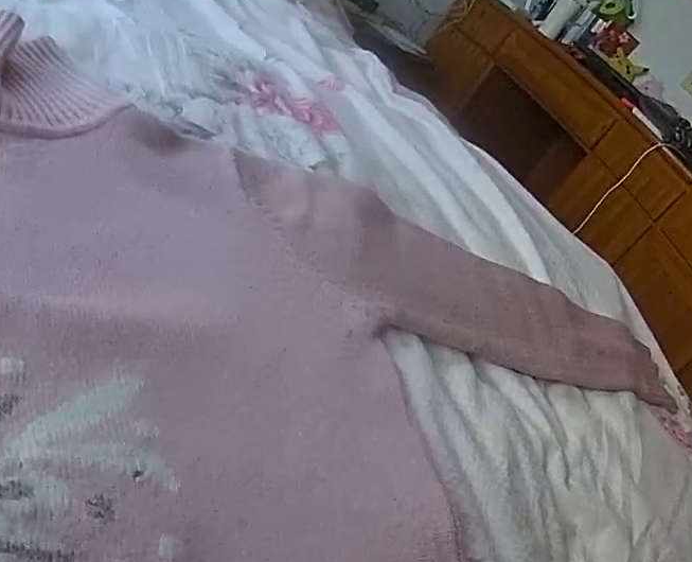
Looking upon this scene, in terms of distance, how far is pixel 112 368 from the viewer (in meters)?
0.294

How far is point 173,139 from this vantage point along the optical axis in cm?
46.9

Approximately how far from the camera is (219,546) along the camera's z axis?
0.838 feet

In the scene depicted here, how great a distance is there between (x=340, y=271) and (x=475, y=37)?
6.825ft

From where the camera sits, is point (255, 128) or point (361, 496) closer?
point (361, 496)

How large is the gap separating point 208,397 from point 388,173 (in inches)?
15.73

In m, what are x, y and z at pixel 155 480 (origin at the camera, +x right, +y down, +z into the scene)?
(-0.082, 0.084, 0.261)

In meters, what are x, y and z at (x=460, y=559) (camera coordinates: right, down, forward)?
(0.063, 0.141, 0.315)

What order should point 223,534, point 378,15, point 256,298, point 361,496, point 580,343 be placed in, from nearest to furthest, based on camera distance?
1. point 223,534
2. point 361,496
3. point 256,298
4. point 580,343
5. point 378,15

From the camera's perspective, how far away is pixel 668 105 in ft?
6.073

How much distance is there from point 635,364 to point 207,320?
0.513 metres

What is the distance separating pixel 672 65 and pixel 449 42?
0.896 metres

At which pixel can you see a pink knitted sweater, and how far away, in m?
(32, 390), 0.263 m

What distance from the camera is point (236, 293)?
1.253 feet

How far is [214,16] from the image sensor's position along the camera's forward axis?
85.0 centimetres

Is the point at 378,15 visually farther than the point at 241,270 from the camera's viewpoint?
Yes

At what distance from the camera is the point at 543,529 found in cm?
39.9

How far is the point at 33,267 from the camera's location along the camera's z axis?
12.47 inches
